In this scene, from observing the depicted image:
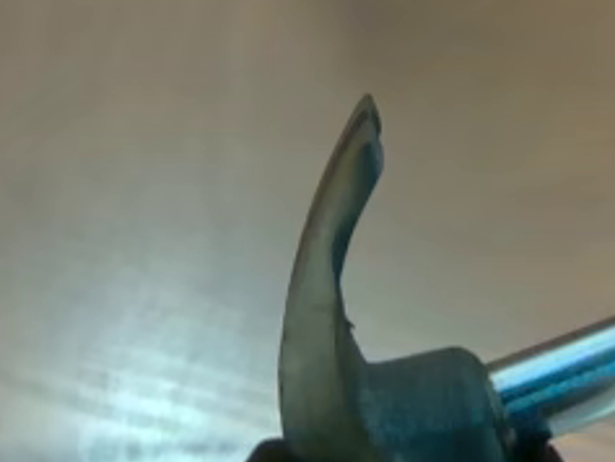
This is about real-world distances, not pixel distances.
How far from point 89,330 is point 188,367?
1.33 inches

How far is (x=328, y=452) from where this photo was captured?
0.091 m

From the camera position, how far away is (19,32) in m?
0.274

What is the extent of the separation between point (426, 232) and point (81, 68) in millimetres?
123

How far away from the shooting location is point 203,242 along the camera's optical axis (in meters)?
0.283

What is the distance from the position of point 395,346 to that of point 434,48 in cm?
10.1

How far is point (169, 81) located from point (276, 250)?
6.4 centimetres

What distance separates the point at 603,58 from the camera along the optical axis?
0.898 feet

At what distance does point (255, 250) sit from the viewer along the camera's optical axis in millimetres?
283

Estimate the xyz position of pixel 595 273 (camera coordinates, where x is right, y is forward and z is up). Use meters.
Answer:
(0.100, 0.284, -0.015)

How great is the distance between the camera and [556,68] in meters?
0.274

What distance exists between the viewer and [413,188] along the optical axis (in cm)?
28.0

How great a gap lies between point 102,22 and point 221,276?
0.089 metres

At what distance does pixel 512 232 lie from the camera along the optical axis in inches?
11.10

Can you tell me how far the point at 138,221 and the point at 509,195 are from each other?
12.3 centimetres

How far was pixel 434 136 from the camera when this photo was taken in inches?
10.93

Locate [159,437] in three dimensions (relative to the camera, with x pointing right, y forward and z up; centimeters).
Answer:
(-4.8, 29.2, -6.8)

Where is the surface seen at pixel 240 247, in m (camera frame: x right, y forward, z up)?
(-0.021, 0.283, -0.005)
